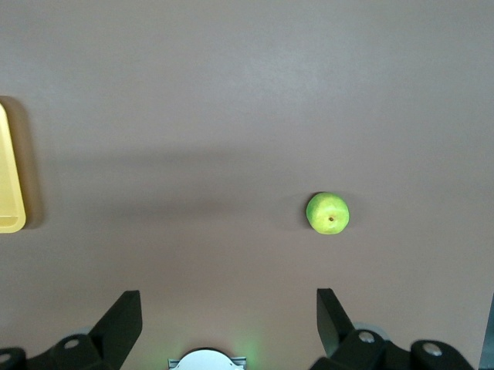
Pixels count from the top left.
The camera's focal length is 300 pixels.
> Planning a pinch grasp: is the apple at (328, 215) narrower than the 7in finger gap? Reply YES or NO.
YES
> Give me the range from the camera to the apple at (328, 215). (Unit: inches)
22.3in
